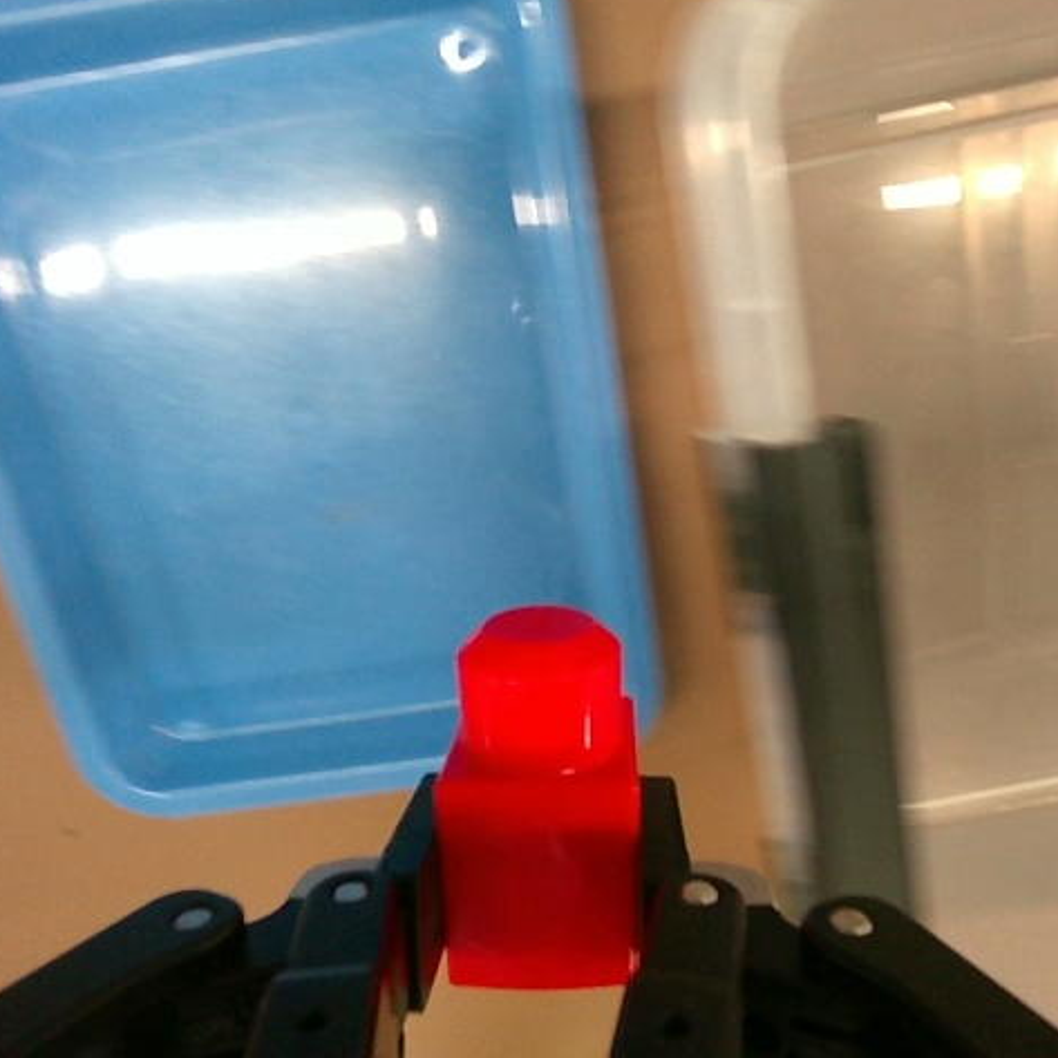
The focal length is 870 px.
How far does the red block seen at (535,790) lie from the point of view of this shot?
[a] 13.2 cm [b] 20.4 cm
a

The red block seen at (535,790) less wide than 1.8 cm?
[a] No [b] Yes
a

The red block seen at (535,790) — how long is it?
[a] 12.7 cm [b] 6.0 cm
b

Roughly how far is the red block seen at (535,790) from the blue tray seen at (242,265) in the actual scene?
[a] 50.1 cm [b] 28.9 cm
b

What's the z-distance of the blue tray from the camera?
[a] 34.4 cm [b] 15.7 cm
a

